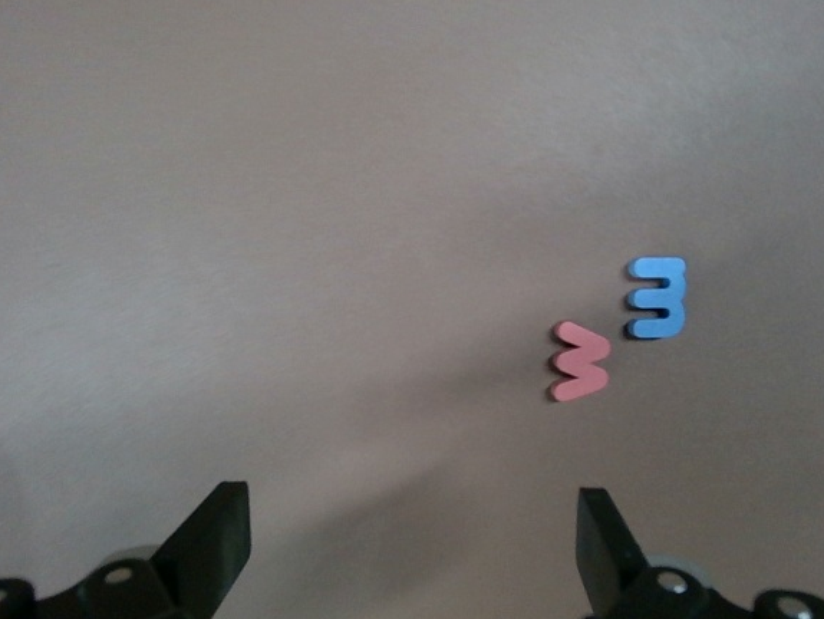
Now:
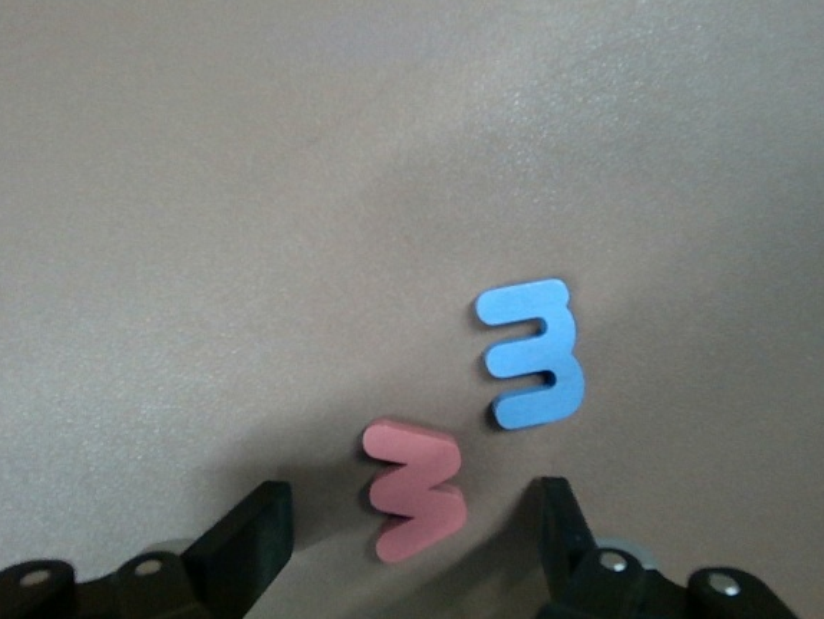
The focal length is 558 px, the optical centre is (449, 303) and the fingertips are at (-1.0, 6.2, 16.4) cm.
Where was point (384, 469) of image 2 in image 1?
[565, 348]
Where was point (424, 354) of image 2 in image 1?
[595, 288]
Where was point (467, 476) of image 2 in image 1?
[608, 361]
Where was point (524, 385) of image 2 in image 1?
[650, 314]
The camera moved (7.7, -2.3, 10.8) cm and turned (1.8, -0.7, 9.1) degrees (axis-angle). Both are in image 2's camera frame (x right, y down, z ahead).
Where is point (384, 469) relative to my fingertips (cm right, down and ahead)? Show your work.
Match in image 1: (565, 348)
Lens distortion: small
With the camera's turn undone = (565, 348) rotated by (-1.8, 0.7, -9.1) degrees = (579, 346)
Parallax in x = 579 - 384 = 195 px
Pixels from centre = 579 - 449 = 130 px
Depth = (focal length * move right - pixels from centre * move ahead) / parallax = (558 * 7.7 - 130 * 10.8) / 195 = (4296.6 - 1404) / 195 = 2892.6 / 195 = 14.8 cm
Right of the camera = (x - centre x) * depth / focal length = (384 - 449) * 14.8 / 558 = -1.7 cm
Down from the camera = (y - centre y) * depth / focal length = (469 - 303) * 14.8 / 558 = 4.4 cm
From the fingertips = (right, down, depth) - fingertips = (-1.7, 4.4, 14.8) - (-1.0, 6.2, 16.4) = (-0.7, -1.8, -1.6) cm
If I closed now, would that point be between the fingertips? no
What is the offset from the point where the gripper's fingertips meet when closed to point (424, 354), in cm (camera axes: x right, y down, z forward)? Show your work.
Match in image 1: (595, 288)
Lens distortion: small
With the camera's turn undone = (595, 288) rotated by (-1.8, 0.7, -9.1) degrees = (599, 282)
Parallax in x = 599 - 424 = 175 px
Pixels from centre = 599 - 449 = 150 px
Depth = (focal length * move right - pixels from centre * move ahead) / parallax = (558 * 7.7 - 150 * 10.8) / 175 = (4296.6 - 1620) / 175 = 2676.6 / 175 = 15.3 cm
Right of the camera = (x - centre x) * depth / focal length = (424 - 449) * 15.3 / 558 = -0.7 cm
Down from the camera = (y - centre y) * depth / focal length = (354 - 303) * 15.3 / 558 = 1.4 cm
From the fingertips = (right, down, depth) - fingertips = (-0.7, 1.4, 15.3) - (-1.0, 6.2, 16.4) = (0.3, -4.8, -1.1) cm
If I closed now, would that point be between the fingertips? no
